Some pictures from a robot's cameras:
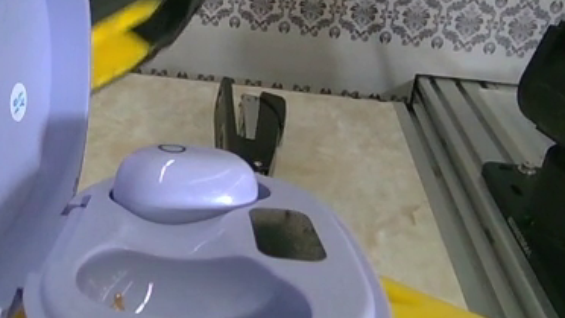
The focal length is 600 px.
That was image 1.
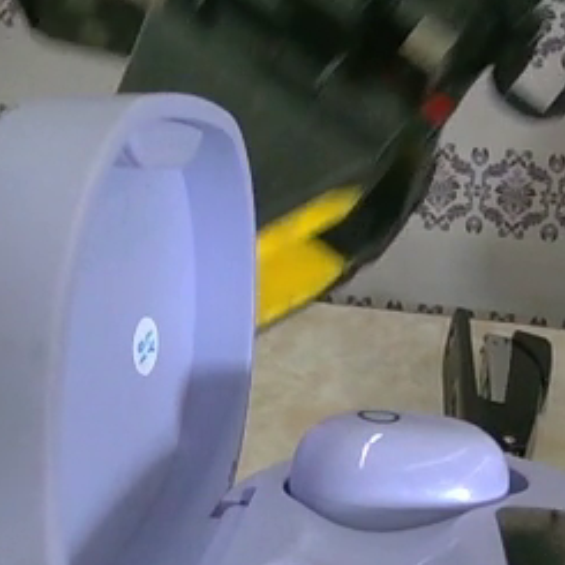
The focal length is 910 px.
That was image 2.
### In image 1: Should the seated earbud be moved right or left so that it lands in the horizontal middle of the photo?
right

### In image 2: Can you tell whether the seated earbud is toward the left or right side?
right

